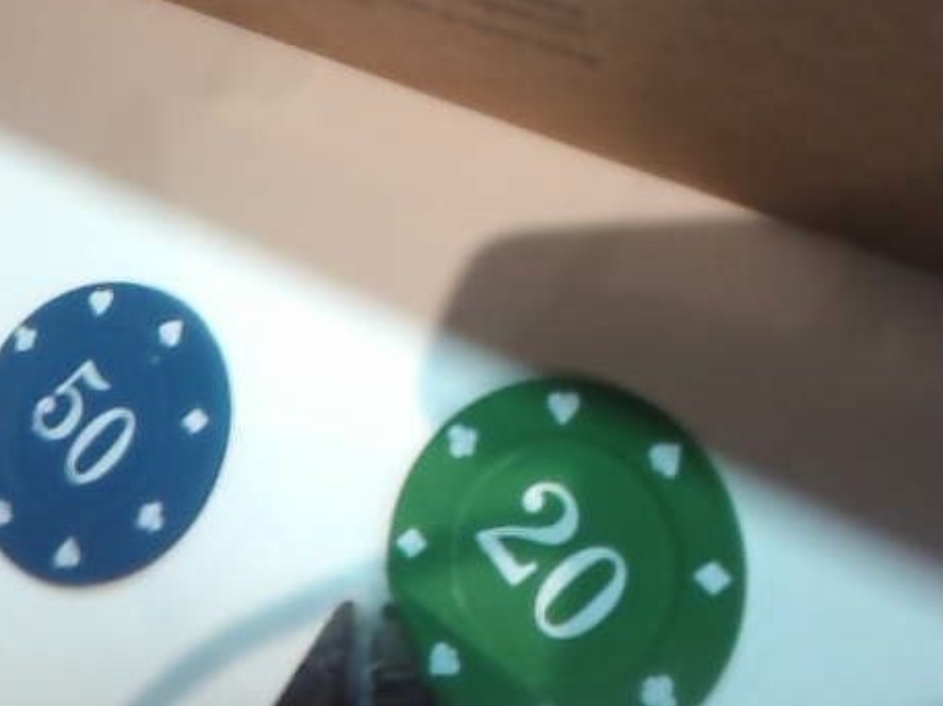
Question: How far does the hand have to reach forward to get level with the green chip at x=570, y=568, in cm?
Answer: 0.6 cm

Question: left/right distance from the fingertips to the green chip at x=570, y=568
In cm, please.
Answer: right: 2.1 cm

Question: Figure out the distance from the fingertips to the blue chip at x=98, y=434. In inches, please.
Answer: 1.8 in

